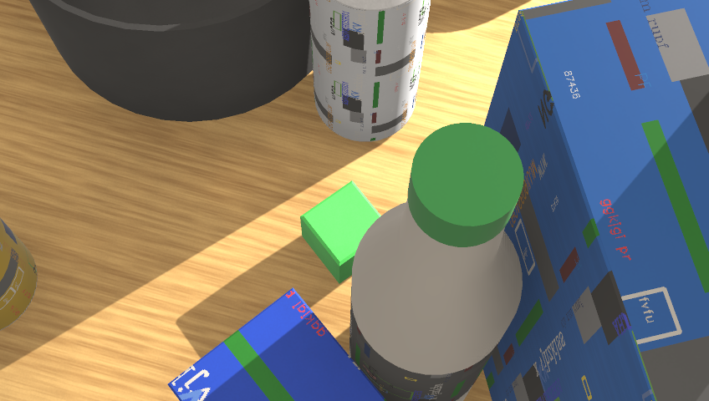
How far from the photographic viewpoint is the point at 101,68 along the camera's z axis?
493 millimetres

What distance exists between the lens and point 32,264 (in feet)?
1.607

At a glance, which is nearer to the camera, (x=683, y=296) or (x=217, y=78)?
(x=683, y=296)

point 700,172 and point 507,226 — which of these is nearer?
point 700,172

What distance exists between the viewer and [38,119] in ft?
1.744

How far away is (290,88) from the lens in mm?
538

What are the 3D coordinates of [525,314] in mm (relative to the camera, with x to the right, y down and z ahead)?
(63, 42, 378)

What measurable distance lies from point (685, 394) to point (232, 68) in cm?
28.8

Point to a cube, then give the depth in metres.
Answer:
(339, 228), 0.479 metres

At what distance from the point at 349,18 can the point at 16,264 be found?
0.619ft

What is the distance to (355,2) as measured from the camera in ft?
1.334

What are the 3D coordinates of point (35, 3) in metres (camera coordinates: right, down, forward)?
(-0.148, -0.091, 0.474)

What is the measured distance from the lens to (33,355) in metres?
0.486

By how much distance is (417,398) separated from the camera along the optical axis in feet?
1.349

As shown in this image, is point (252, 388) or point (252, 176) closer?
point (252, 388)

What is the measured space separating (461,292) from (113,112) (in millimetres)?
278

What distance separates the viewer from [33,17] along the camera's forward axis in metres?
0.554

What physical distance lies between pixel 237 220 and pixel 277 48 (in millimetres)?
89
